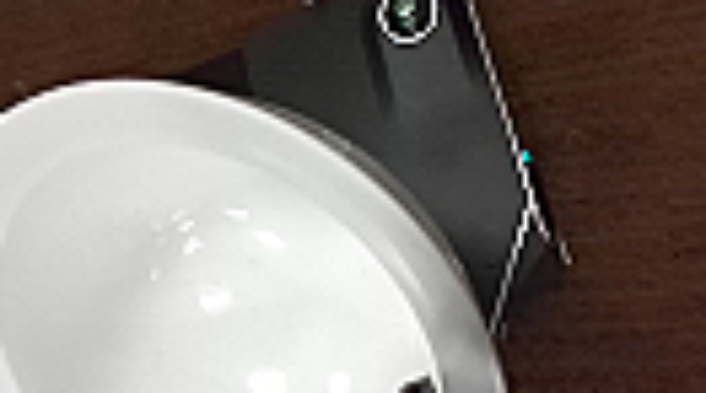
Operator: i need the depth for the white bowl at (202, 271)
Robot: 0.170 meters
Operator: camera to pixel (24, 309) distance pls
Robot: 0.164 meters
Operator: Guess how far pixel (379, 320) is from the lens.
Robot: 0.157 meters
Operator: how about pixel (234, 250), is it farther than 0.1 meters from the camera
True or false?
Robot: true
Operator: camera to pixel (455, 347) distance pls
Robot: 0.139 meters
